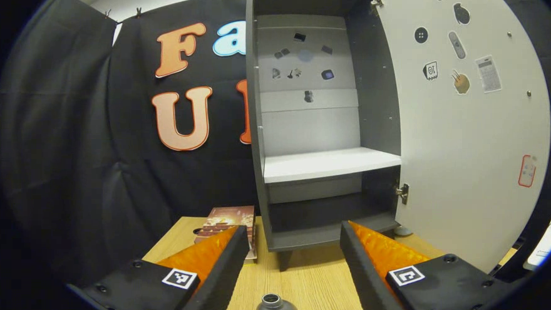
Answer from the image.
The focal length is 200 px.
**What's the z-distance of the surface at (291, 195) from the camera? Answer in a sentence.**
Relative to the camera, the surface at (291, 195) sits at a depth of 72.6 cm.

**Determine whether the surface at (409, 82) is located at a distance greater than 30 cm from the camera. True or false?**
True

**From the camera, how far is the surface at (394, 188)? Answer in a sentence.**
From the look of it, the surface at (394, 188) is 48.3 cm from the camera.

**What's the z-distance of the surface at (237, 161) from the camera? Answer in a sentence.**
In this image, the depth of the surface at (237, 161) is roughly 92.2 cm.

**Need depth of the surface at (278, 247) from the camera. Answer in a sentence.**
The surface at (278, 247) has a depth from the camera of 45.9 cm.

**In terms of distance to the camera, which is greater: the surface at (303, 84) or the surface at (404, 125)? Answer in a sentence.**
Comparing the surface at (303, 84) with the surface at (404, 125), the object at greater depth is the surface at (303, 84).

